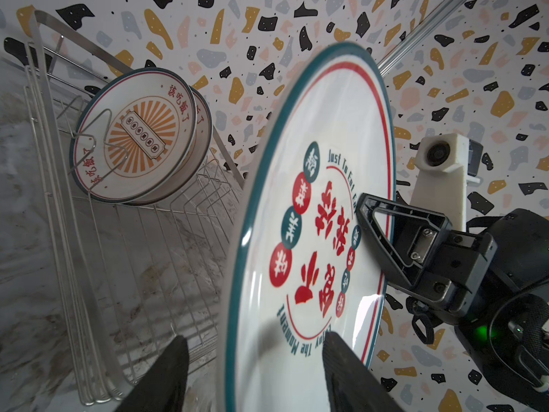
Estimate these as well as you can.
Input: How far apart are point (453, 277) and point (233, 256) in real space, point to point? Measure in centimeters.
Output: 18.9
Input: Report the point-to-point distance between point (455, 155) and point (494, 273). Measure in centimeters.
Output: 10.4
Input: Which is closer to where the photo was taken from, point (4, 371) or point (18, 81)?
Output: point (4, 371)
